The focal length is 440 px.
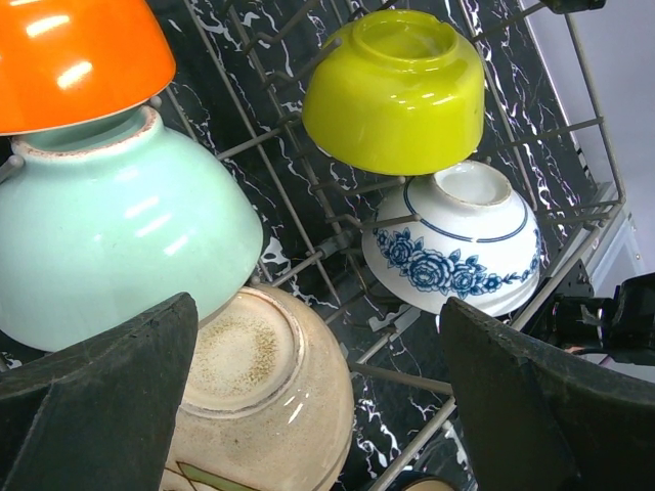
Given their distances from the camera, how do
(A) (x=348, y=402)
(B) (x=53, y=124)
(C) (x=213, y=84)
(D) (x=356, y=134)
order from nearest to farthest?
(B) (x=53, y=124) → (A) (x=348, y=402) → (D) (x=356, y=134) → (C) (x=213, y=84)

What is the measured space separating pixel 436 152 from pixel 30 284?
19.7cm

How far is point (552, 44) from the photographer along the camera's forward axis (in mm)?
617

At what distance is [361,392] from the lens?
1.235ft

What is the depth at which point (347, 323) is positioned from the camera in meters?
0.371

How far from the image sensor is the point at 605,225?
65.3 cm

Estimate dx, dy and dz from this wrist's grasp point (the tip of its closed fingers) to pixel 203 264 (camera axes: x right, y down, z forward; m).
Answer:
(-0.045, -0.012, 0.023)

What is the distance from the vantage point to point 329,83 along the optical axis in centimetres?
23.9

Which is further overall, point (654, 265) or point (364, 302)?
point (654, 265)

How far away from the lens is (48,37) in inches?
5.92

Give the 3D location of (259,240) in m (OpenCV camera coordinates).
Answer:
(-0.031, -0.002, 0.203)

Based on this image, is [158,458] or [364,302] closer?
[158,458]

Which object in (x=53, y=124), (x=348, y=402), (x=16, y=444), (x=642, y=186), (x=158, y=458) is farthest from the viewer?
(x=642, y=186)

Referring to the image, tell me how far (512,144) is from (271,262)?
13.90 inches

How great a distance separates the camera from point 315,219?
361 millimetres

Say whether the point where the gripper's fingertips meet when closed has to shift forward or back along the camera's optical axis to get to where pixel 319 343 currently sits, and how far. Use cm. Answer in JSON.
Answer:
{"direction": "forward", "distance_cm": 4.3}

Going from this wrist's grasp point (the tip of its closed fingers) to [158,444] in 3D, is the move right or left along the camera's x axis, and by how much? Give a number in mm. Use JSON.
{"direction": "left", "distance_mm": 40}

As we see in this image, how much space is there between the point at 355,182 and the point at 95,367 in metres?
0.323

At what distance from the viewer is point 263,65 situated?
34.4 centimetres

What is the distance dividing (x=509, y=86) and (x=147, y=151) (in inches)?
20.02

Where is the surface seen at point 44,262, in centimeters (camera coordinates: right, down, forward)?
(-9.9, 0.6, 15.3)

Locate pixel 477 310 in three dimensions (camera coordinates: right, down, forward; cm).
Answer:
(4.2, 1.8, 12.4)

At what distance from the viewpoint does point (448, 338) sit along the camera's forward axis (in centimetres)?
13.8

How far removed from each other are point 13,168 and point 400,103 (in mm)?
170

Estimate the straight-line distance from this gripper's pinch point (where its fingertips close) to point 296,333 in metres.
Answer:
0.040

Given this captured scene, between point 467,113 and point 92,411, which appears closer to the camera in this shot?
point 92,411

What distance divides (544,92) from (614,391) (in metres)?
0.628
